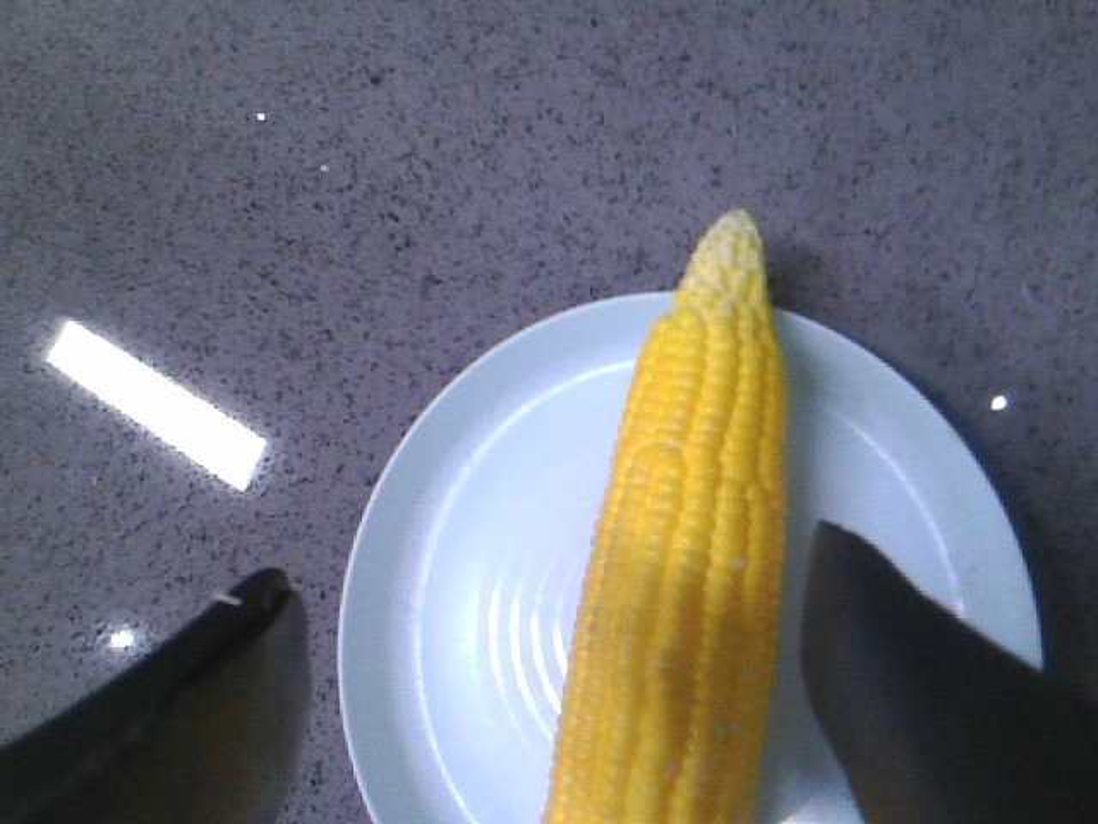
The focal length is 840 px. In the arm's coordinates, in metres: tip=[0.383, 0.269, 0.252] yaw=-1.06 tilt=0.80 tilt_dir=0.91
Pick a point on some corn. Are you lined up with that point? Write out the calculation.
Corn: pixel (661, 728)
Where the gripper would land if it went straight down: (698, 656)
Gap right in the picture ≈ -0.009 m
Gap up in the picture ≈ -0.014 m
Picture right, in the arm's axes = (cos(yaw), sin(yaw)) = (cos(-1.06), sin(-1.06)) = (0.489, -0.872)
Picture up, in the arm's axes = (-sin(yaw), cos(yaw)) = (0.872, 0.489)
Move = gap right · picture right + gap up · picture up = -0.009 · (0.489, -0.872) + (-0.014) · (0.872, 0.489) = (-0.017, 0.001) m
New position = tip + move = (0.383, 0.269) + (-0.017, 0.001) = (0.366, 0.270) m
Length of the move = √((-0.017)² + 0.001²) = 0.017 m
Lined up (within 0.02 m)? 0.017 < 0.02, so yes
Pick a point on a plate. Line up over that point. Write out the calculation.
Plate: pixel (470, 550)
Where the gripper would land if it went straight down: (698, 656)
Gap right in the picture ≈ -0.077 m
Gap up in the picture ≈ 0.036 m
Picture right, in the arm's axes = (cos(yaw), sin(yaw)) = (cos(-1.06), sin(-1.06)) = (0.489, -0.872)
Picture up, in the arm's axes = (-sin(yaw), cos(yaw)) = (0.872, 0.489)
Move = gap right · picture right + gap up · picture up = -0.077 · (0.489, -0.872) + 0.036 · (0.872, 0.489) = (-0.006, 0.085) m
New position = tip + move = (0.383, 0.269) + (-0.006, 0.085) = (0.377, 0.354) m
Length of the move = √((-0.006)² + 0.085²) = 0.085 m
Lined up to begin with (within 0.02 m)? 0.085 ≥ 0.02, so no
